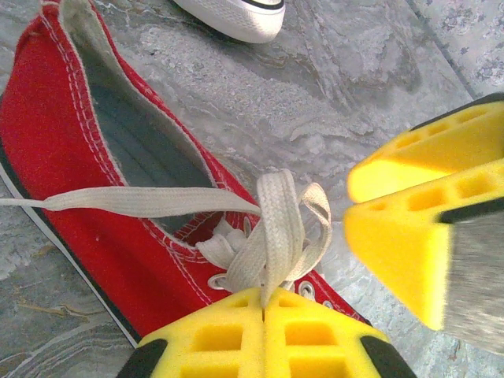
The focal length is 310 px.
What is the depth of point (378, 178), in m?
0.131
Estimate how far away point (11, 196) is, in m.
0.130
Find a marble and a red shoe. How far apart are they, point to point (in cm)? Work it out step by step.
Marble: pixel (354, 71), depth ≈ 33.9 cm
Red shoe: pixel (84, 124), depth ≈ 10.8 cm
Difference in the image plane ≈ 20.1 cm
Depth difference = 33.9 - 10.8 = 23.1 cm
Total distance = √(difference in the image plane² + depth difference²) = √(20.1² + 23.1²) = 30.6 cm
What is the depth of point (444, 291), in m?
0.078
